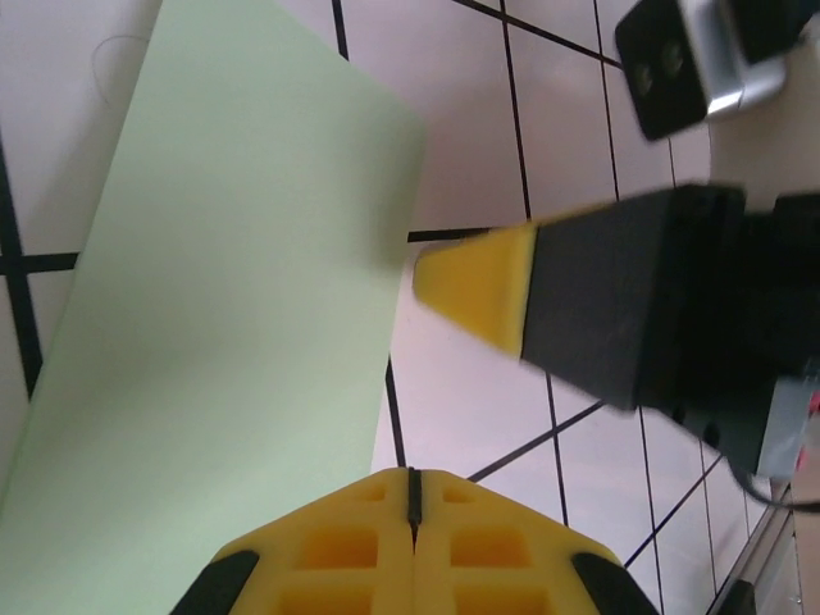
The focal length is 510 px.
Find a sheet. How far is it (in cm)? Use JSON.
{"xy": [231, 333], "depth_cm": 14.1}
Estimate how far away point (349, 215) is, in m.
0.171
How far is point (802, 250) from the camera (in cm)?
11.4
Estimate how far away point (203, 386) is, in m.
0.135
